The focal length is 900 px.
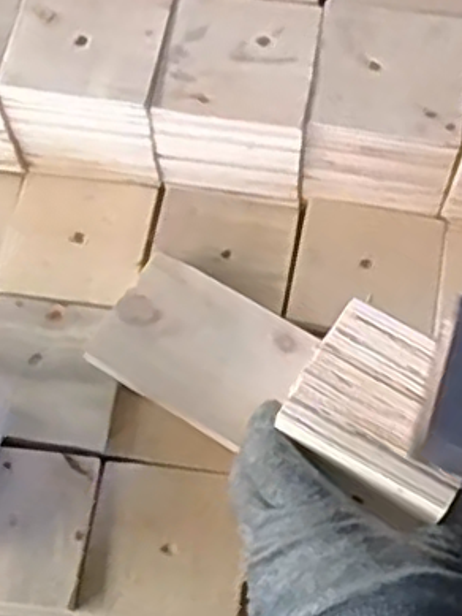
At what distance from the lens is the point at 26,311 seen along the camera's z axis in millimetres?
576

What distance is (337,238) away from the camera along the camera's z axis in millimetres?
593

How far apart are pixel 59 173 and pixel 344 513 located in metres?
0.326

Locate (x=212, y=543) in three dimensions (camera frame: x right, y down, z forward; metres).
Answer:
(-0.011, 0.138, 0.517)

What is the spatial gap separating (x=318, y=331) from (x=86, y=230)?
169 mm

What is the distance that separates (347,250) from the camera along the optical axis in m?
0.588

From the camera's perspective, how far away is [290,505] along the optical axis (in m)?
0.414

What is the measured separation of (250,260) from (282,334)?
0.219 ft

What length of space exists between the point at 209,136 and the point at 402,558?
0.282 metres

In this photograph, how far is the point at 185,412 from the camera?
0.532m

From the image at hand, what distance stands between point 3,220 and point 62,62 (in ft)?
0.397

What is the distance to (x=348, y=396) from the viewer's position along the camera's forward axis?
431mm

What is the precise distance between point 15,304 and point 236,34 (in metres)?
0.216

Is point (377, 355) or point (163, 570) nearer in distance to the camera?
point (377, 355)

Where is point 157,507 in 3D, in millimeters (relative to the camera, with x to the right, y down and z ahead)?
(-44, 118, 527)

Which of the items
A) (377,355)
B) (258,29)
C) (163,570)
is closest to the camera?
(377,355)

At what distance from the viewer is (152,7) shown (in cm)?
57.4

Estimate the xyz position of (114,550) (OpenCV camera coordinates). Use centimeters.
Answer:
(-6.8, 14.1, 51.4)

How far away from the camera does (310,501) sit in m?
0.410

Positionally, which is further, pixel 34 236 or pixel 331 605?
pixel 34 236

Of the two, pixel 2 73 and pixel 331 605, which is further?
pixel 2 73

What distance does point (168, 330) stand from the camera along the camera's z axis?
0.551m

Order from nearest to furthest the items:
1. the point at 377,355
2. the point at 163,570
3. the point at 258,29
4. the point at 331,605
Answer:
the point at 331,605
the point at 377,355
the point at 163,570
the point at 258,29
